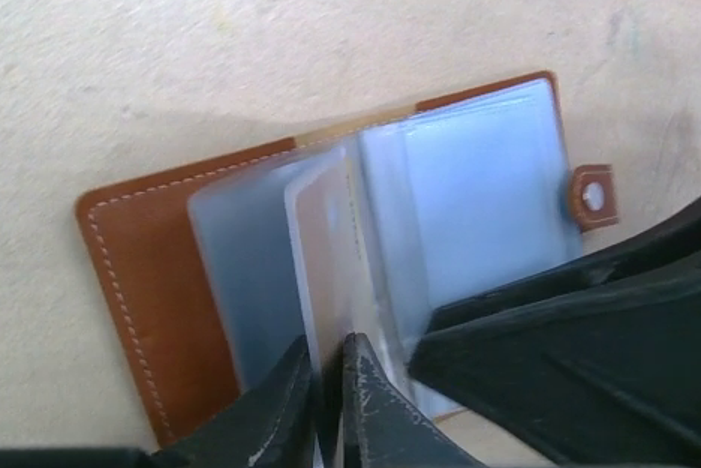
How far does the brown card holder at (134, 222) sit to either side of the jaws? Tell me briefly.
About 4.8 cm to the left.
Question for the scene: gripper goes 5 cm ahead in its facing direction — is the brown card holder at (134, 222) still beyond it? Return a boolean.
False
